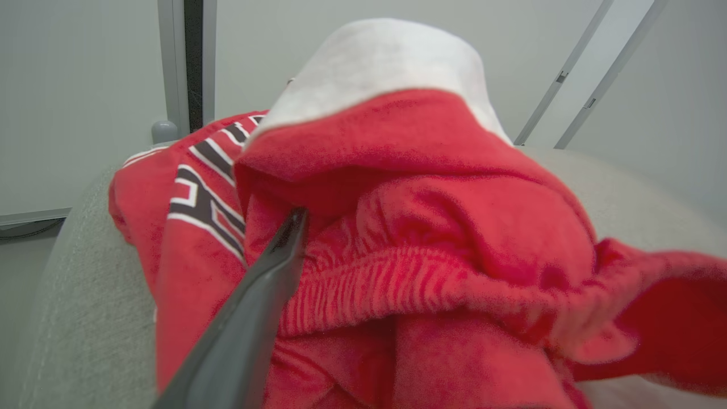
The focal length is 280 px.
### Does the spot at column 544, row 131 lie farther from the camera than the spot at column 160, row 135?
Yes.

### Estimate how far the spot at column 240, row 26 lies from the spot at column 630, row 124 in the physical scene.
115.3 cm.

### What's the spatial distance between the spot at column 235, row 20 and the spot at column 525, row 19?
77.9 cm.

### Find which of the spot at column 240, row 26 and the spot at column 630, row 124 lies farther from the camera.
The spot at column 630, row 124.

